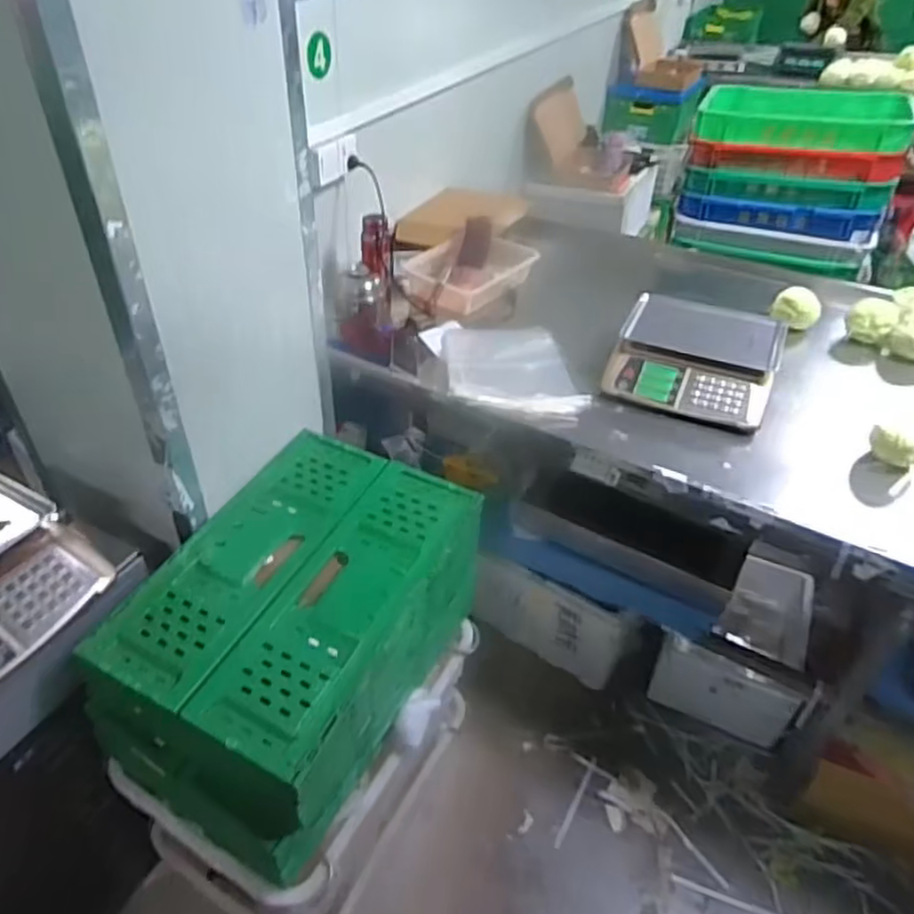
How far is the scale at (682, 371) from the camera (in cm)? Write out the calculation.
Opposite edges: (617, 340), (774, 381)
Physical span ≈ 39.1 cm
Apparent span = √((774 − 617)² + (381 − 340)²) = 162 px
Focal length ≈ 680 px
Depth = focal length × physical span / apparent span = 680 × 39.1 / 162 = 164.1 cm
